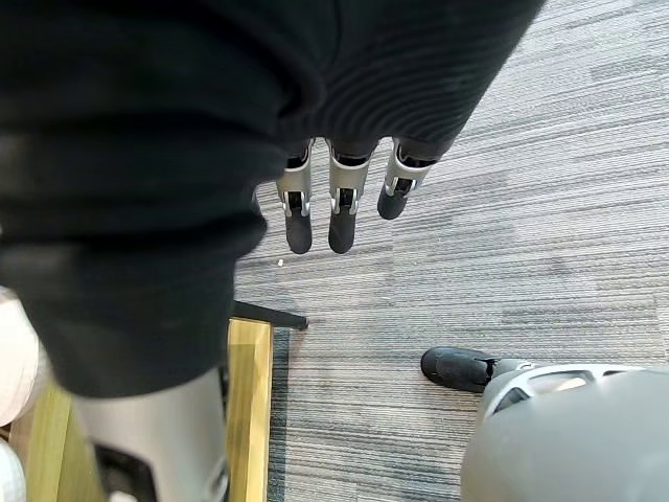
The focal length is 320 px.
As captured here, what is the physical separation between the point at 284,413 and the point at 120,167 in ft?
2.11

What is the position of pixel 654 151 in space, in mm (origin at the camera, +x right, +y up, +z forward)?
(505, 170, 470)

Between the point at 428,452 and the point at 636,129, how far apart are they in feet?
2.00

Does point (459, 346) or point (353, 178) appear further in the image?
point (459, 346)

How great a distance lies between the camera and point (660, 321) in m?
0.42

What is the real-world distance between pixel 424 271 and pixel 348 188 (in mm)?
462

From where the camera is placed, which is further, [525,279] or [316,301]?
[316,301]

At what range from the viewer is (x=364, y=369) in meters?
0.57

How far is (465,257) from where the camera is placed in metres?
0.54

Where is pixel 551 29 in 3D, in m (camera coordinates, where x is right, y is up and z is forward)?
(0.418, 0.430, 0.572)

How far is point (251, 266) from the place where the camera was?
715mm

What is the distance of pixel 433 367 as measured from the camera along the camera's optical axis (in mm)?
510

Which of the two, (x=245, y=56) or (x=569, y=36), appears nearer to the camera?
(x=245, y=56)

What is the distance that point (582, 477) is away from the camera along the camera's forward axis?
103 mm

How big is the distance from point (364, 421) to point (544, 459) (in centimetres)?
47.9

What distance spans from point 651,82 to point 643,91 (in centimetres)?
2.1

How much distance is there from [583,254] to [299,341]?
501 millimetres

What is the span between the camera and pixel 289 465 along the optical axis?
1.901 feet

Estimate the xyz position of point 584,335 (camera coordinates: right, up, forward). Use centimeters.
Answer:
(37.9, -10.7, 45.6)

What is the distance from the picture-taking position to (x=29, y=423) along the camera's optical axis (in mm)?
213

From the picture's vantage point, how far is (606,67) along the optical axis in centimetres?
52.1

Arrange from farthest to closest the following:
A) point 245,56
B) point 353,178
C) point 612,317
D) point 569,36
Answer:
point 569,36 → point 612,317 → point 353,178 → point 245,56

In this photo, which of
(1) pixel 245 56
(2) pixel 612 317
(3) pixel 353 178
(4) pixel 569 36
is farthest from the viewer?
(4) pixel 569 36
